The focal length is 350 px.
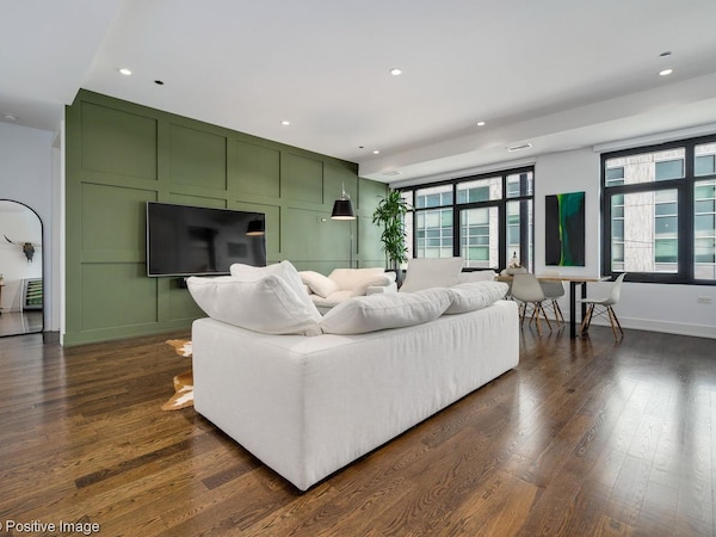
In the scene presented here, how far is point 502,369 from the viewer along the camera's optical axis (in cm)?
290

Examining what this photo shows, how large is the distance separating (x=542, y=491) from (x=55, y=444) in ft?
7.79

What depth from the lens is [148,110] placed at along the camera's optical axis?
445cm

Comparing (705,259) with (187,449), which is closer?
(187,449)

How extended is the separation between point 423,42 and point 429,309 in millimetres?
2462

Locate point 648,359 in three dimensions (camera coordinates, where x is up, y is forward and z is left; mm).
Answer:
(-879, 3460, -2803)

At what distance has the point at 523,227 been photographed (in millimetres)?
6237

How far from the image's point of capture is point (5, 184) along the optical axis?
440 cm

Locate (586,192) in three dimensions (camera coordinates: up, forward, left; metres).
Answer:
(1.16, 5.39, -3.47)

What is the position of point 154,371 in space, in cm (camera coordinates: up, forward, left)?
(-89, 305, 176)

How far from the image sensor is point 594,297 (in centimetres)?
542

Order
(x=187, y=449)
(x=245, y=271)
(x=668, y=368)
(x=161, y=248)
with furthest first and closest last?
(x=161, y=248) > (x=668, y=368) > (x=245, y=271) > (x=187, y=449)

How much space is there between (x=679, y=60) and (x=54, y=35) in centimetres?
545

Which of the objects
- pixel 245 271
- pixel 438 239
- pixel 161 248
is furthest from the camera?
pixel 438 239

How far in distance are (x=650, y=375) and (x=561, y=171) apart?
143 inches

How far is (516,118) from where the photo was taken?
4.87 meters

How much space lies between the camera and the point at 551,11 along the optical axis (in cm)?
267

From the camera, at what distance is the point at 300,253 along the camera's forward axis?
628 centimetres

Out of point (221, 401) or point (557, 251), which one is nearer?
point (221, 401)

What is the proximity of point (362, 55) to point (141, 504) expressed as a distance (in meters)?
3.57

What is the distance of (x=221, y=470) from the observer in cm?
163

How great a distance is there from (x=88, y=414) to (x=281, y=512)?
5.31 ft

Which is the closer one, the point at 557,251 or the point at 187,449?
the point at 187,449
